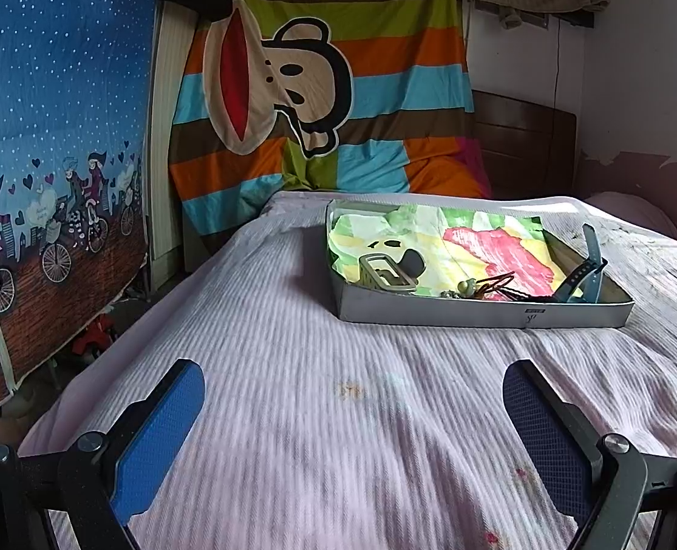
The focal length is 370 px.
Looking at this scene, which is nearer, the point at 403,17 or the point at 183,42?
the point at 183,42

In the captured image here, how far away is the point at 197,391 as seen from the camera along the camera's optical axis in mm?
105

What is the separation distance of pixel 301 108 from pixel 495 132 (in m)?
0.951

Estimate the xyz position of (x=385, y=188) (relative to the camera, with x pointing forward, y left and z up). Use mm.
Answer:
(1331, -173, 316)

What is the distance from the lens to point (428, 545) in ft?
0.432

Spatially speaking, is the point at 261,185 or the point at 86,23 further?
the point at 261,185

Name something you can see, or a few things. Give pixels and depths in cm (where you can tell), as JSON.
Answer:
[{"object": "cartoon monkey", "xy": [299, 92], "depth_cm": 143.3}, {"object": "bed", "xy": [286, 334], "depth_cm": 25.8}, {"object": "squarish metal buckle", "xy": [385, 272], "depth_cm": 33.3}, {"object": "blue dotted fabric wardrobe", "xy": [2, 103]}, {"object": "teal strap", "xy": [586, 268], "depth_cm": 33.1}, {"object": "shallow grey tray", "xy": [481, 317], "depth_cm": 31.4}]

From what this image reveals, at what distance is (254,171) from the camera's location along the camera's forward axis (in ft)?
4.293

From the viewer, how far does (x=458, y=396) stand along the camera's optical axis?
232 millimetres

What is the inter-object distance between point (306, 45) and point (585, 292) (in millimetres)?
1554

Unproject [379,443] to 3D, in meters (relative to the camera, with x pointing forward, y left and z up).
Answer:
(0.190, -0.022, -0.093)

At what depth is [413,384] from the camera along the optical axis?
24.7 cm

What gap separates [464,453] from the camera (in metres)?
0.186

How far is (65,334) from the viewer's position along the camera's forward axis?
0.748 m

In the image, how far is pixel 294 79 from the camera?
1.420 metres

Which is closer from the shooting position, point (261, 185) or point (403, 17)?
point (261, 185)

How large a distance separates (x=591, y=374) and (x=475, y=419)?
0.471ft

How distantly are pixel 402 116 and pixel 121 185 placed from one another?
112.3 cm
